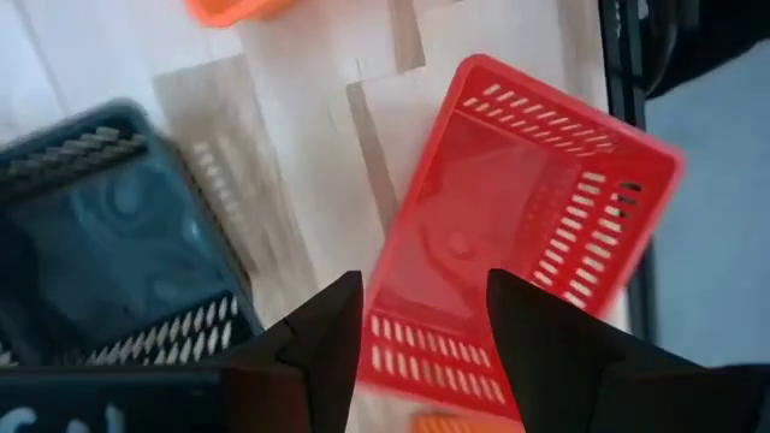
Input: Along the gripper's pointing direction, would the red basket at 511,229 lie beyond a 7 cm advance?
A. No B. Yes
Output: B
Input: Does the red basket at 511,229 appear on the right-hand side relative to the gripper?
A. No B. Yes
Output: B
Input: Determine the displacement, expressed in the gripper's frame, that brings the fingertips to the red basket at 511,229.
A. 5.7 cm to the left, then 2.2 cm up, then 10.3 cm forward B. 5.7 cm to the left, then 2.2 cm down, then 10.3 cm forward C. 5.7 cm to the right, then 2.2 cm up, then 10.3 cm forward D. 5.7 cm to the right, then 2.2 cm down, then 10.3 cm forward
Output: D
